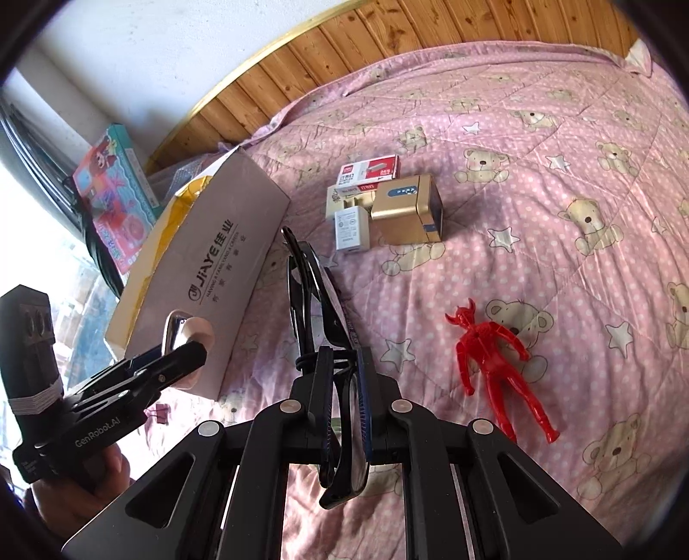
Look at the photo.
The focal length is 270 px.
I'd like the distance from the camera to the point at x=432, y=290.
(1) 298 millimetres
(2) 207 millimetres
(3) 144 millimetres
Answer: (2) 207 millimetres
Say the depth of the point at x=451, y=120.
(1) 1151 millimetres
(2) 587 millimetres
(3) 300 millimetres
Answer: (3) 300 millimetres
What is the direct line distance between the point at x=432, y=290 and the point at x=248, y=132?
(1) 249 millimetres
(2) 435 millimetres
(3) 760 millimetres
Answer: (3) 760 millimetres
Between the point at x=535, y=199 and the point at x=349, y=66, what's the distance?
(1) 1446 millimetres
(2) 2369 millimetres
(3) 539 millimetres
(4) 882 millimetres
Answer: (3) 539 millimetres
